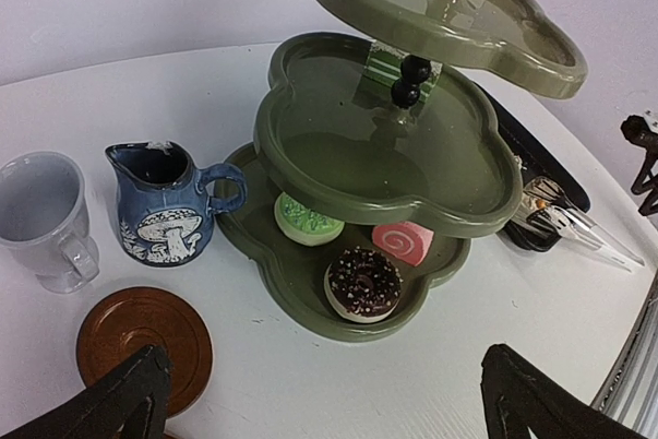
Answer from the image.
Query: If you scanned the image starting at its left edge, which would you reach last, the pink roll at (x=407, y=240) or the green pastry at (x=306, y=226)?
Result: the pink roll
Query: If a detector's box slid from the green pastry at (x=306, y=226) onto the pink roll at (x=407, y=240) by mistake, did it slide left or right?
Result: right
